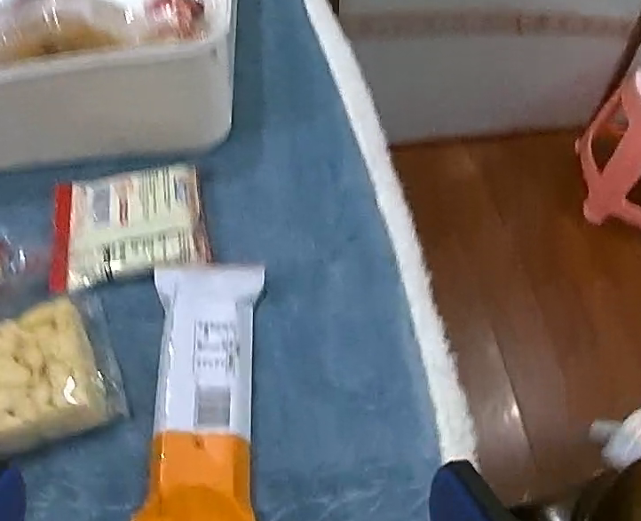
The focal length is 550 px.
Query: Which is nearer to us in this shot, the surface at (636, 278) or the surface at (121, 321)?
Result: surface at (121, 321)
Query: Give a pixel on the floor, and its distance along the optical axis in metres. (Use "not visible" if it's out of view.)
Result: (581, 306), 1.041m
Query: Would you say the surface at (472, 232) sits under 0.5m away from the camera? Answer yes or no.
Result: no
